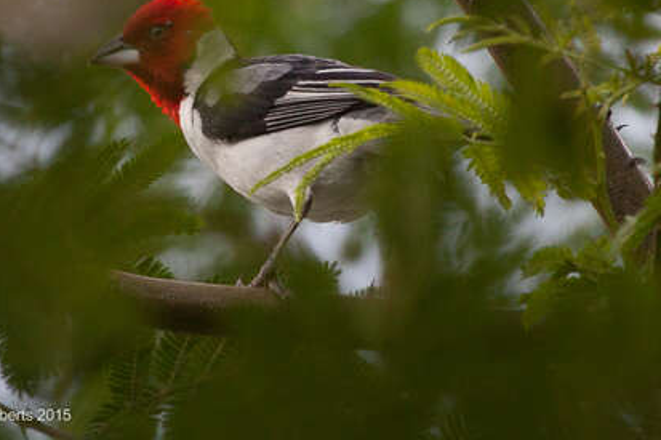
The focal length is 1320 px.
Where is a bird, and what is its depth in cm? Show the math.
Position in the image: (252, 111)
Edges: (127, 21), (364, 191)
Apparent span = sqrt((364 - 127)^2 + (191 - 21)^2) = 292 px
Real span: about 10.0 cm
Distance = focal length * real span / apparent span = 1320 * 10.0 / 292 = 45.2 cm
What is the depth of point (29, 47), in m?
0.277
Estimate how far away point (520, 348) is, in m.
0.240
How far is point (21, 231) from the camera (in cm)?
25.5
